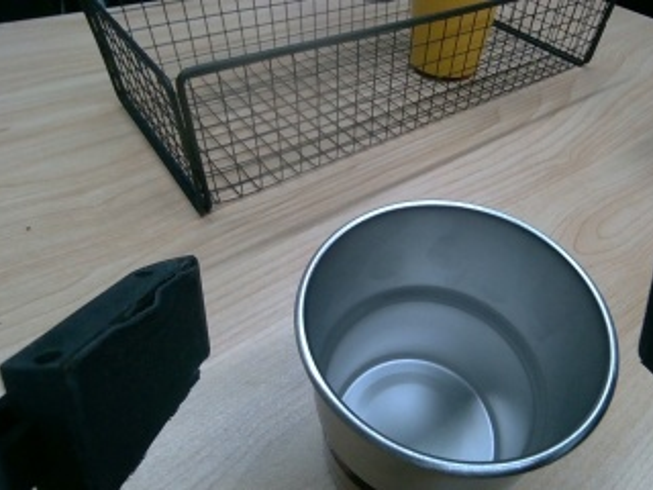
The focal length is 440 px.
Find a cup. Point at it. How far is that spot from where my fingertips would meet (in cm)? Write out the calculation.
Where the fingertips would meet: pixel (415, 274), depth: about 11.4 cm
Cup: pixel (456, 341), depth: about 17.2 cm
Forward = object depth - fingertip depth = 17.2 - 11.4 = 5.8 cm
Right of the fingertips: about 2.1 cm
Down from the fingertips: about 3.0 cm
Distance = sqrt(forward^2 + right^2 + down^2) = sqrt(5.8^2 + 2.1^2 + 3.0^2) = 6.9 cm
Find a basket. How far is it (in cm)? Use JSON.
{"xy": [252, 113], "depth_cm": 31.3}
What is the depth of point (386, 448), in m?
0.09
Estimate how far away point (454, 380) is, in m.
0.18
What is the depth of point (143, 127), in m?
0.28
